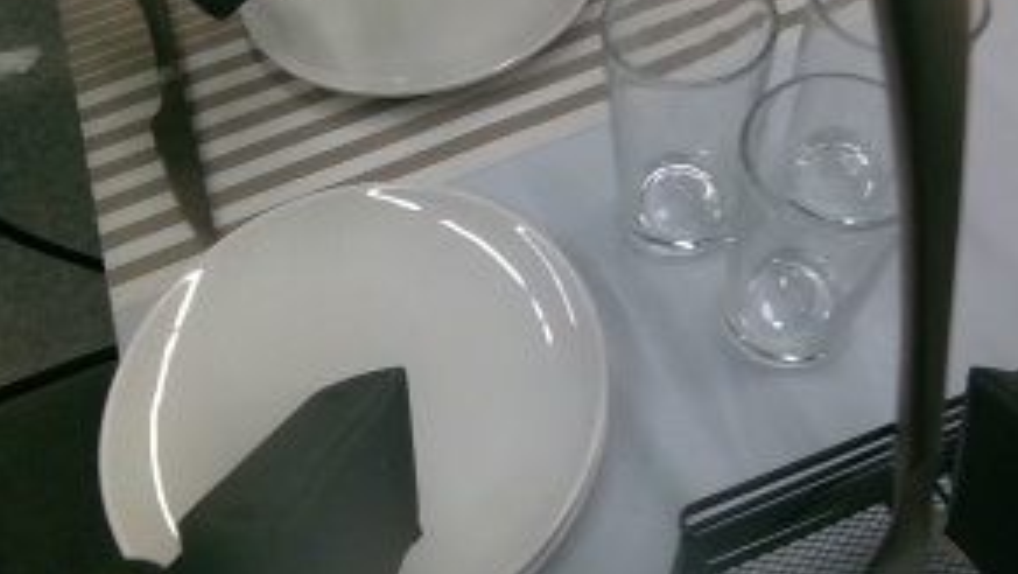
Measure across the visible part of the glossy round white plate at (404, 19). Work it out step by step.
Real size ≈ 17.6 cm
Opposite edges: (246, 21), (568, 21)
Apparent size = 568 - 246 = 322 px
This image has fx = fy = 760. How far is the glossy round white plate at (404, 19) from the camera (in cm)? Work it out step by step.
Depth = focal length · real size / apparent size = 760 · 17.6 / 322 = 41.5 cm
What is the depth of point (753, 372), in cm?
32.3
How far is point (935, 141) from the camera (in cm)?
13.5
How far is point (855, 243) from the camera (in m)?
0.229
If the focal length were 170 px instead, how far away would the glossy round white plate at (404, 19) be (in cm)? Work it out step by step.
Depth = focal length · real size / apparent size = 170 · 17.6 / 322 = 9.3 cm
